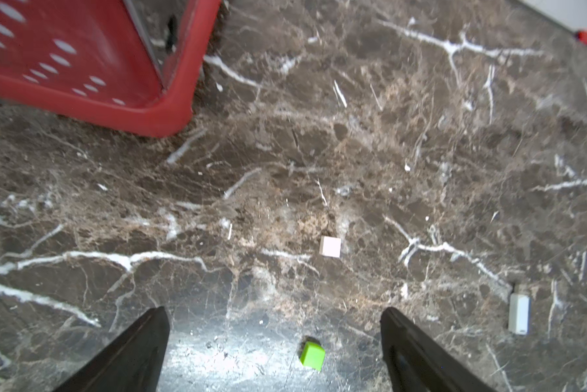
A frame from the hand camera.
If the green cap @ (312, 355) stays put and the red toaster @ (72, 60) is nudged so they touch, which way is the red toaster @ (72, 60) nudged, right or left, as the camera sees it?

right

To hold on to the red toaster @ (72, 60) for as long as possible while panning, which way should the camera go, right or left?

left

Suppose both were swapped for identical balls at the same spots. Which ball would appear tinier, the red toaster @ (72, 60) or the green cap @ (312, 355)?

the green cap

